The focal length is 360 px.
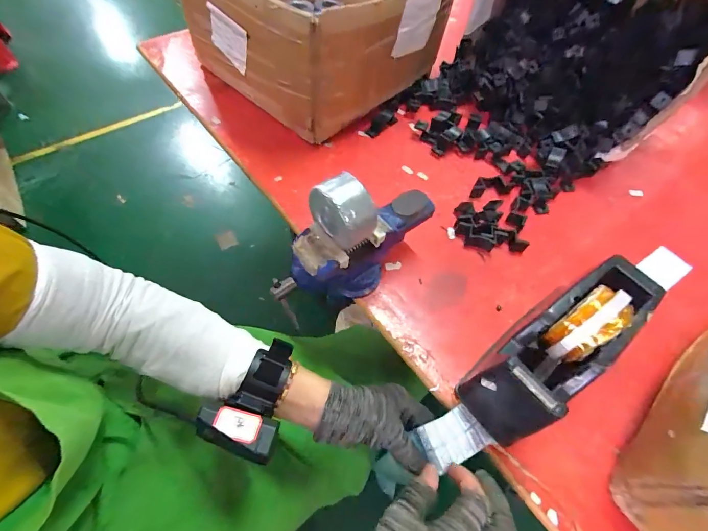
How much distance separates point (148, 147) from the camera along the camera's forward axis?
1580 mm

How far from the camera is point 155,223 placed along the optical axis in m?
1.46

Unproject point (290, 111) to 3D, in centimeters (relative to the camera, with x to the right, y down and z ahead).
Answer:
(-9.3, -22.7, 52.1)

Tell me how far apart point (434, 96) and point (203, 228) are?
3.764 ft

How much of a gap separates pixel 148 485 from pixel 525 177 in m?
0.60

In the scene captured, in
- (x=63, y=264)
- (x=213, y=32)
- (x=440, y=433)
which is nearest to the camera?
(x=63, y=264)

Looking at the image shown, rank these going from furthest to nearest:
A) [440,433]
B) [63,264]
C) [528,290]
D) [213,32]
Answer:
[213,32], [528,290], [440,433], [63,264]

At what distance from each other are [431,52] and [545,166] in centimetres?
27.4

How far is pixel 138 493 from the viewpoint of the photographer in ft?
1.13

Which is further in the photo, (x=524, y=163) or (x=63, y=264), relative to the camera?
(x=524, y=163)

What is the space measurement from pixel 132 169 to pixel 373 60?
143.2 cm

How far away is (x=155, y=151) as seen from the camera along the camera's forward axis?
158.2cm

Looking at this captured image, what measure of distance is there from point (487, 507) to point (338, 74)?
1.681ft

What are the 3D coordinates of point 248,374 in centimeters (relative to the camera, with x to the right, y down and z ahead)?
(-9.6, 9.9, 32.2)

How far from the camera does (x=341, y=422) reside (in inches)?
12.66

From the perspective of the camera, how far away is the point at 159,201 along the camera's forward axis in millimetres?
1510

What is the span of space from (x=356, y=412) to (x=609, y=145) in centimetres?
55.0

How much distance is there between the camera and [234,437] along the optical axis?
297 mm

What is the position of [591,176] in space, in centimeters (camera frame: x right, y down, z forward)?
(37.5, -14.0, 56.1)

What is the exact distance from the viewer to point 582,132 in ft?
1.80

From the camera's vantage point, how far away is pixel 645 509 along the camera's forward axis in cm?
29.2

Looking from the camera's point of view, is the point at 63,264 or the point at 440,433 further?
the point at 440,433

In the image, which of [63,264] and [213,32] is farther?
[213,32]
